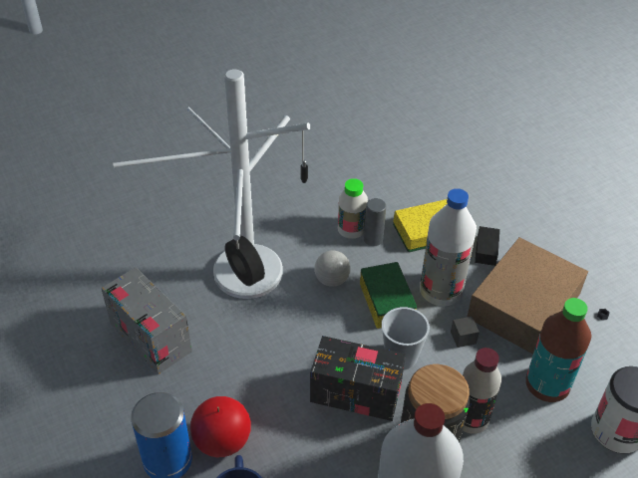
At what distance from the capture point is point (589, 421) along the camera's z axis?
122.3 cm

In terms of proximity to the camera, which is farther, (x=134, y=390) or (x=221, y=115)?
(x=221, y=115)

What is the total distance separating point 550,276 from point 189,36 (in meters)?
0.968

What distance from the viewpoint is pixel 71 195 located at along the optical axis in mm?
1524

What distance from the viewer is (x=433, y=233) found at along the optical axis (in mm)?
1270

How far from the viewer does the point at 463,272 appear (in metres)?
1.316

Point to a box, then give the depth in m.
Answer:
(148, 320), 1.226 m

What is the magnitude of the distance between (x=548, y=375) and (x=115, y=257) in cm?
71.2

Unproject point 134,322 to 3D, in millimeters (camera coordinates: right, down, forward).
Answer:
(-262, 118, 1225)

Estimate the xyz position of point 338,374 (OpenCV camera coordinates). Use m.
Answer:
(0.027, 0.186, 1.181)

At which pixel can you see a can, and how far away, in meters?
(161,435), 1.065 meters

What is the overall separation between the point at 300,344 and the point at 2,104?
2.717 feet

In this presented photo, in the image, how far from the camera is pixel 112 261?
4.656 feet

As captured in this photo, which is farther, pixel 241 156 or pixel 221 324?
pixel 221 324

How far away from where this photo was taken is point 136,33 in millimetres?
1872

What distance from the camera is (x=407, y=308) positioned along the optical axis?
1.263m

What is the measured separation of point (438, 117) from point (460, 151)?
0.353 feet

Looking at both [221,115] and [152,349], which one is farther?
[221,115]

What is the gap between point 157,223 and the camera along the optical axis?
1480mm
